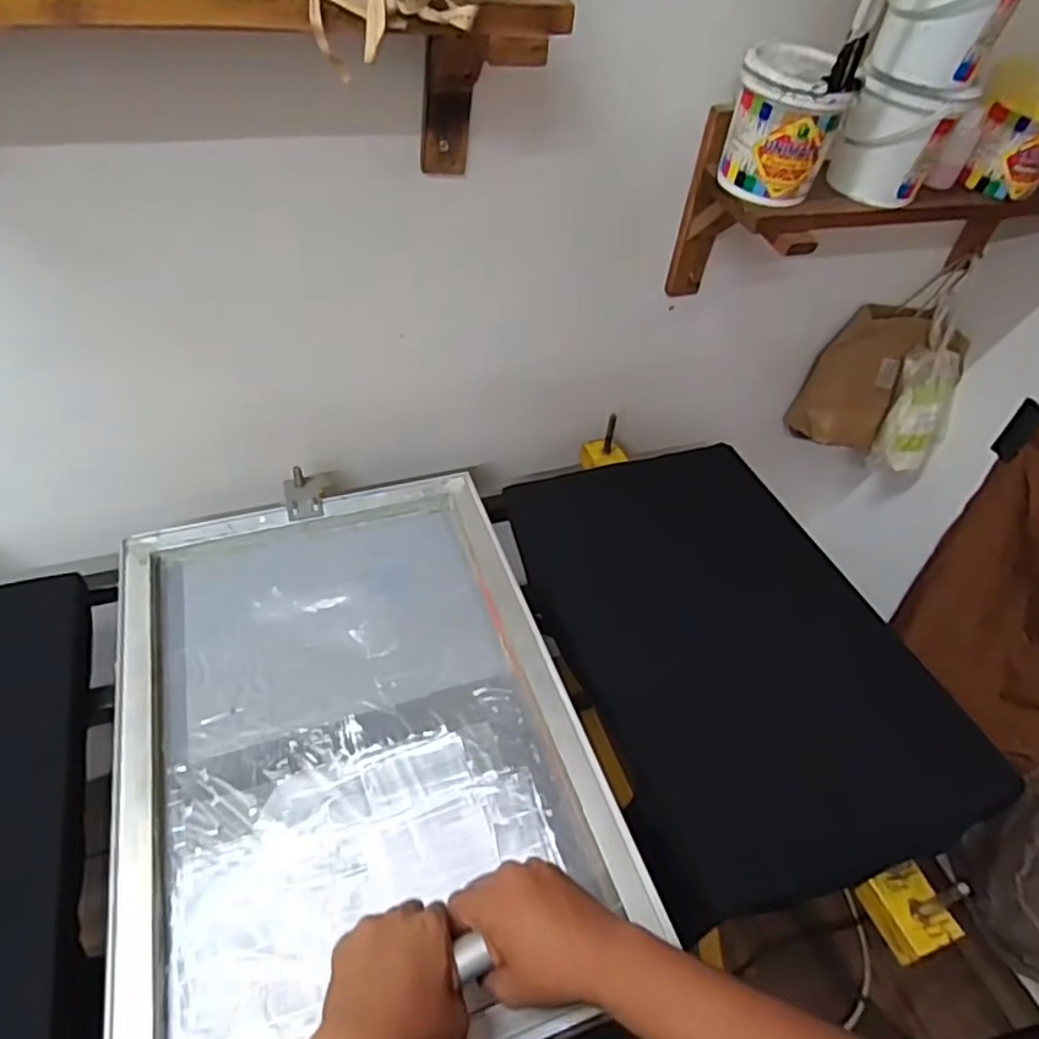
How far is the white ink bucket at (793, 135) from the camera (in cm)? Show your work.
Endpoints: (805, 45), (768, 206)
Physical span ≈ 18.3 cm
Span in the image = √((805 − 768)² + (206 − 45)²) = 165 px
Focal length ≈ 690 px
Depth = focal length × physical span ÷ span in the image = 690 × 18.3 ÷ 165 = 76.5 cm
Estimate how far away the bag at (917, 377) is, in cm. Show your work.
Endpoints: (949, 270), (902, 473)
Physical span ≈ 37.8 cm
Span in the image = √((949 − 902)² + (473 − 270)²) = 208 px
Depth = focal length × physical span ÷ span in the image = 690 × 37.8 ÷ 208 = 125.4 cm
